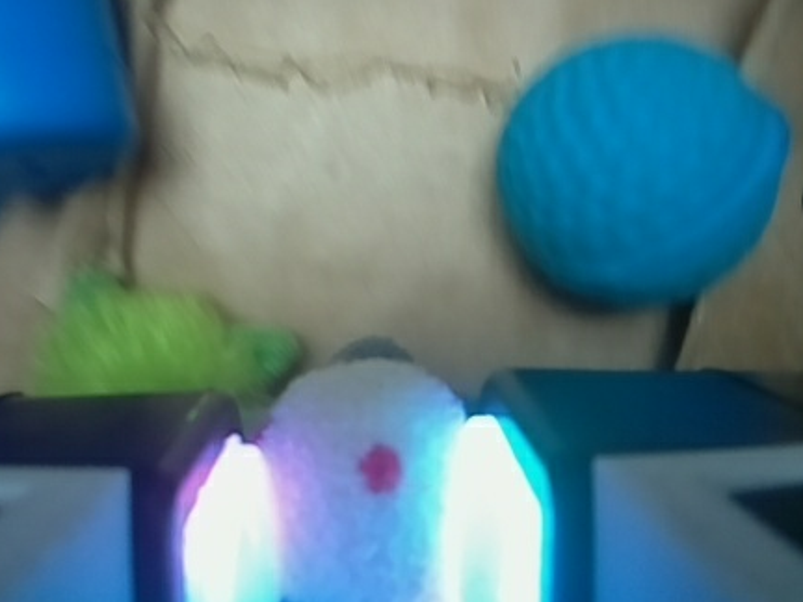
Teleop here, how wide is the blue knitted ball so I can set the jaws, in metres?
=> Just about 0.038 meters.
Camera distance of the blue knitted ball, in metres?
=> Around 0.078 meters.
